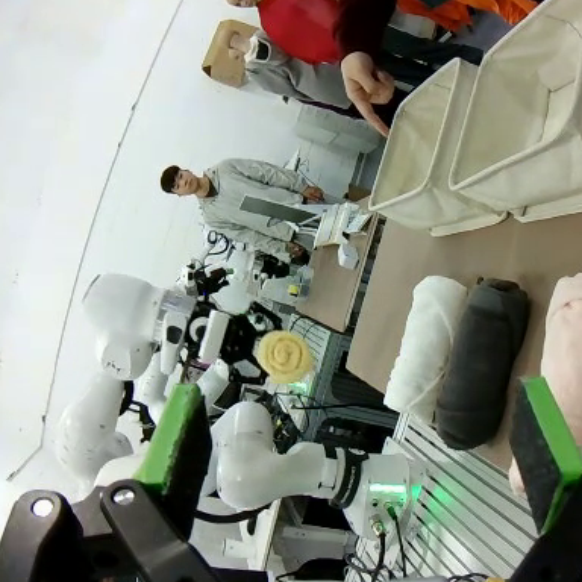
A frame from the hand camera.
1. Scanning sideways across the image, starting from which edge, left or right, would the white towel at pixel (x=416, y=378) turn up sooner?
right
2. After a pan to centre the white towel at pixel (x=416, y=378) that stops halfway, on which side of centre does the white towel at pixel (x=416, y=378) remain, left or right?
right
